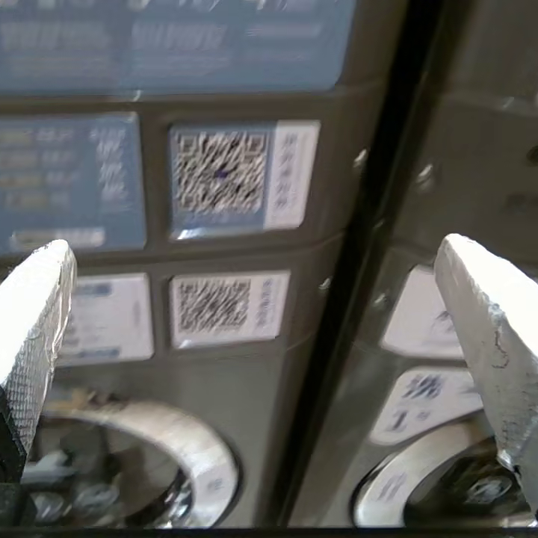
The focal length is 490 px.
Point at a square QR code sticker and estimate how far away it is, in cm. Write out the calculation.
Position in the image: (226, 305)
Endpoints: (172, 312), (284, 306)
Size in pixels = √((284 - 172)² + (312 - 306)²) = 112 px
Physical size ≈ 10.2 cm
Depth = focal length · physical size / size in pixels = 490 · 10.2 / 112 = 44.6 cm
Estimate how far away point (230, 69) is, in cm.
28.9
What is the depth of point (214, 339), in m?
0.46
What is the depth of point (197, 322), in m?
0.44
